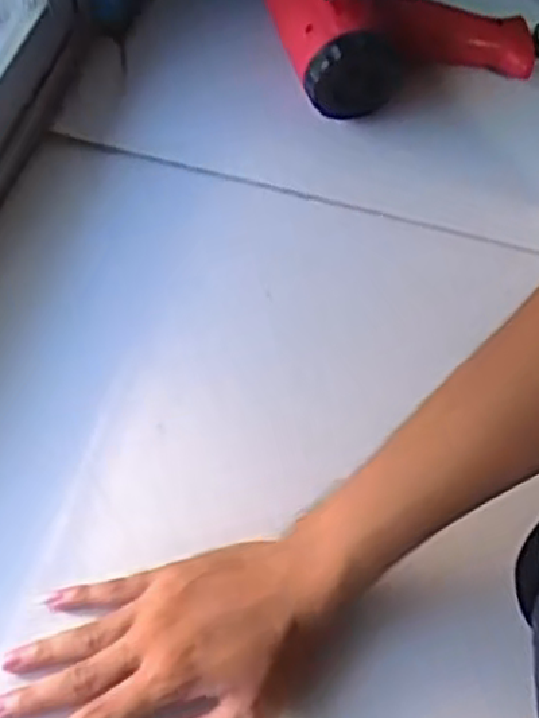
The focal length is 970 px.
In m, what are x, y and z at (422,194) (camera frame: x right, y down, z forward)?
(0.107, -0.115, 0.672)

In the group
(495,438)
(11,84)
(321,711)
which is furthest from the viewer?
(11,84)

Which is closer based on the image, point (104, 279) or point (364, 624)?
point (364, 624)

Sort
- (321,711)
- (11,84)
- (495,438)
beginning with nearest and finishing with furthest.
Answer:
(495,438), (321,711), (11,84)

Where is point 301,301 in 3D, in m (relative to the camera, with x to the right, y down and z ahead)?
(0.022, -0.041, 0.678)

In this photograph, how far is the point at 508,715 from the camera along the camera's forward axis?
0.515 m

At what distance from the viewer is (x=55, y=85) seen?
66.9cm

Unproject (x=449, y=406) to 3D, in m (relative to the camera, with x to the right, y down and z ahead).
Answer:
(0.088, 0.023, 0.476)

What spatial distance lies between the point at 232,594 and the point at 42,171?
334 mm

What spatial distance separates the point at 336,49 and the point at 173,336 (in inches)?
8.89

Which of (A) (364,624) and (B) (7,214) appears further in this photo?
(B) (7,214)

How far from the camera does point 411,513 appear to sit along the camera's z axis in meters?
0.482

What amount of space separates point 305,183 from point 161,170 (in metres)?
0.103

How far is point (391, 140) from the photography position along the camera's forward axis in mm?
686

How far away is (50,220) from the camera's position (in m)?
0.676

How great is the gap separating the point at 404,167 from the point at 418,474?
0.278 meters

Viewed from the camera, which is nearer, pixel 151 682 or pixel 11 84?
pixel 151 682

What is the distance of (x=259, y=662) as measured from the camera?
495mm

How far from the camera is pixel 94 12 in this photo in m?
0.702

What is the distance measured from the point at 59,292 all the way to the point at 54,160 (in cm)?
9.4

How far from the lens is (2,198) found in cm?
66.7

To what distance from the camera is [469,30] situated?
68.9cm

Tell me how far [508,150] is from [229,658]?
40.7 centimetres
